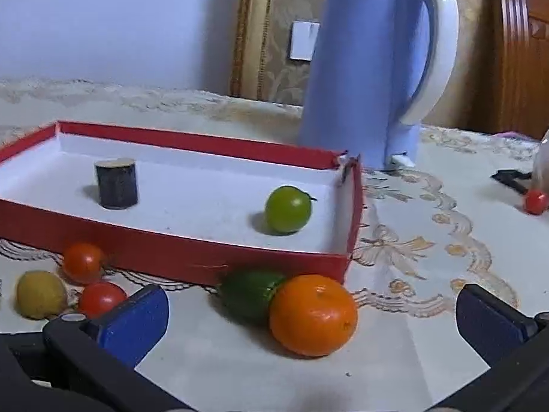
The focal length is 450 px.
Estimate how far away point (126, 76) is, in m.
1.032
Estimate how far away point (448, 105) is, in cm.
114.2
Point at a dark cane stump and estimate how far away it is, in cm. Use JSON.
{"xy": [117, 182], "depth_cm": 32.4}
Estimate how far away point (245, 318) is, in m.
0.231
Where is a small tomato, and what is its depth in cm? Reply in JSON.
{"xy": [535, 201], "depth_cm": 42.6}
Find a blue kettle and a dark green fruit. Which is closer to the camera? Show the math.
Blue kettle: at (378, 69), depth ≈ 46.5 cm
Dark green fruit: at (252, 294), depth ≈ 22.8 cm
Depths: 22.8 < 46.5
Answer: dark green fruit
